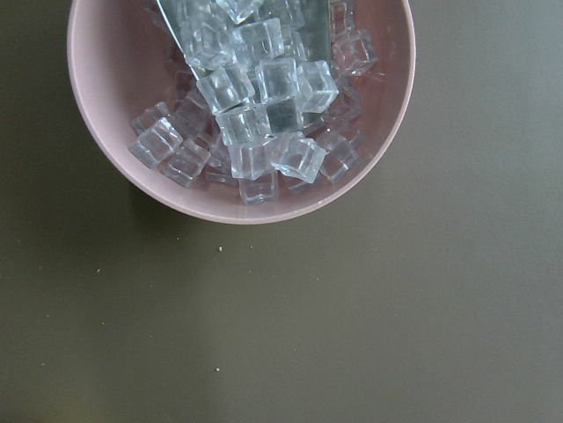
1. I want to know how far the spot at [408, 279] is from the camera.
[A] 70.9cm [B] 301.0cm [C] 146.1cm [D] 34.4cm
D
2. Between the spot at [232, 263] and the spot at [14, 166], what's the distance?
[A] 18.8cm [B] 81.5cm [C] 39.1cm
A
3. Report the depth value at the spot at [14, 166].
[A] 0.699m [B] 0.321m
B
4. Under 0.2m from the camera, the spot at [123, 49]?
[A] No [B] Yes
A
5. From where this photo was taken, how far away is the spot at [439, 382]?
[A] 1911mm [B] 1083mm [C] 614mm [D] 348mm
D
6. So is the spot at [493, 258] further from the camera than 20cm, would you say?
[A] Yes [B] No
A
